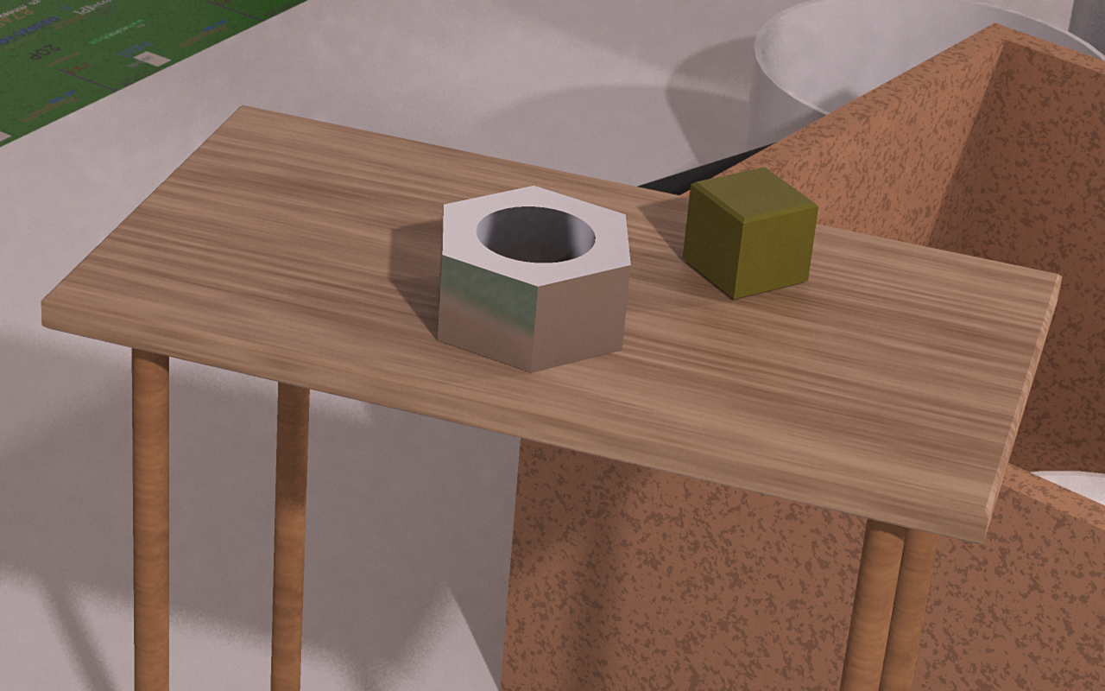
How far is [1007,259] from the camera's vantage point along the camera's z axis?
1078 millimetres

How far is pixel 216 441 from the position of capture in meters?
1.057

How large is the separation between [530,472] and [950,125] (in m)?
0.258

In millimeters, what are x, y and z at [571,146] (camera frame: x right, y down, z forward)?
(10, -100, 1316)

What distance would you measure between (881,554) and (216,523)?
525 mm

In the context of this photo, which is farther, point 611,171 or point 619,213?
point 611,171

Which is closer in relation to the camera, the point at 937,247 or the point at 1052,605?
the point at 1052,605

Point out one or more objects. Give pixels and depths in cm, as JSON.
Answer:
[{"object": "nut", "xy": [533, 296], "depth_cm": 52.5}]

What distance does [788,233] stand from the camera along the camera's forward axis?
22.22 inches

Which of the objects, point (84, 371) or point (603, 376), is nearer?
point (603, 376)

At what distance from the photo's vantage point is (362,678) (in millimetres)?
931

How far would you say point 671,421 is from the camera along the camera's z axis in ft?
1.710

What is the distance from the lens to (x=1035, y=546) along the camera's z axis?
75.7cm

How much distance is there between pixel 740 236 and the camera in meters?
0.558

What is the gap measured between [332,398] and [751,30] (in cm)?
46.4

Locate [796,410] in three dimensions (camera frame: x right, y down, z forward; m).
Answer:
(0.049, 0.013, 0.529)

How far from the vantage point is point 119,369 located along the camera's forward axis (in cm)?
110.0

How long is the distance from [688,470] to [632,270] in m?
0.071
